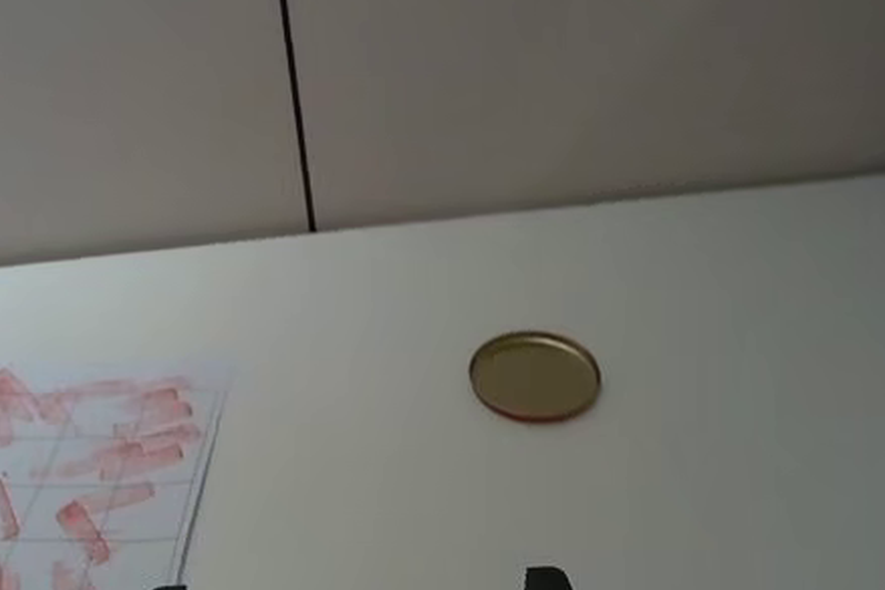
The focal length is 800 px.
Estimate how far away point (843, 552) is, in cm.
32.0
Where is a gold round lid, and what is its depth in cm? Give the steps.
Pixel: (537, 377)
Endpoints: (470, 376), (599, 376)
Size in pixels = 599 - 470 = 129 px
True size ≈ 6.5 cm
Depth = focal length × true size / size in pixels = 800 × 6.5 / 129 = 40.3 cm
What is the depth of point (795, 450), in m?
0.36
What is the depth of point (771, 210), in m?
0.50
